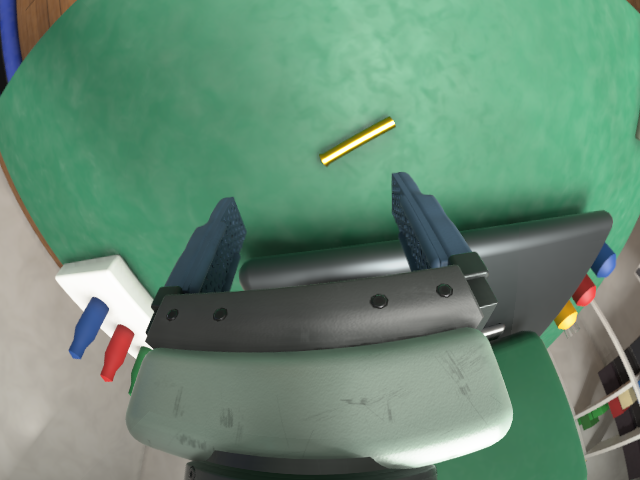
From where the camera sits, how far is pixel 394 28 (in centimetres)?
20.9

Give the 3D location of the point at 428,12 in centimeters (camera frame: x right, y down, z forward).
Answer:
(12.6, -26.4, 19.0)

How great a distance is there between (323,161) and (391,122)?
3.77 inches

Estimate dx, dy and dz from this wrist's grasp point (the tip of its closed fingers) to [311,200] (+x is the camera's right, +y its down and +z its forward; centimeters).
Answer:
(-0.8, -3.4, 20.3)

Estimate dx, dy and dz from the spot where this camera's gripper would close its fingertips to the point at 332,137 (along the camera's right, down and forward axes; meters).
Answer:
(0.019, -0.106, 0.146)

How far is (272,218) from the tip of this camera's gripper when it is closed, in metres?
0.232

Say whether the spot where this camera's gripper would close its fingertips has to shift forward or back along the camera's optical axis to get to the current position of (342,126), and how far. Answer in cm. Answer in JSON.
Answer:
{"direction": "forward", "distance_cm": 13.7}

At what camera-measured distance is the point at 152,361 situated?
5.3 cm

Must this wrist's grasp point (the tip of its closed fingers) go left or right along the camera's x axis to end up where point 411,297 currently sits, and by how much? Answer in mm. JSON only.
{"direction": "right", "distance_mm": 27}

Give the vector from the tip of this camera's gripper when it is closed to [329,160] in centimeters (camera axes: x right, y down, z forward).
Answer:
(1.5, -7.5, 14.8)

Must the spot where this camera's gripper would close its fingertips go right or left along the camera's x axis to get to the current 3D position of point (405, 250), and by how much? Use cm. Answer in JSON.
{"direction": "right", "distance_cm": 4.6}

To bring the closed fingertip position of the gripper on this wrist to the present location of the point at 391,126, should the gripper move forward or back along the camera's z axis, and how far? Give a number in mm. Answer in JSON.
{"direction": "forward", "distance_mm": 121}

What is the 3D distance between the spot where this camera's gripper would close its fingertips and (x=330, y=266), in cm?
16.7

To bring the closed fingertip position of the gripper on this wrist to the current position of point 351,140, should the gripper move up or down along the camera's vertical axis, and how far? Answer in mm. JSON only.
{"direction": "up", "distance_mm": 97}

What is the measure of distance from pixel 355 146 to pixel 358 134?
0.050 ft

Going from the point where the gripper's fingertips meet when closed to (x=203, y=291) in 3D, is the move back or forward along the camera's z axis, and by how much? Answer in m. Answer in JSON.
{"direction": "back", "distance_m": 0.052}

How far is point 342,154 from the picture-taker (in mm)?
296

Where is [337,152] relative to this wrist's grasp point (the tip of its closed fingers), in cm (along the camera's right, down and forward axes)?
(2.5, -8.4, 14.2)

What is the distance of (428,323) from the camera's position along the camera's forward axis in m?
0.053
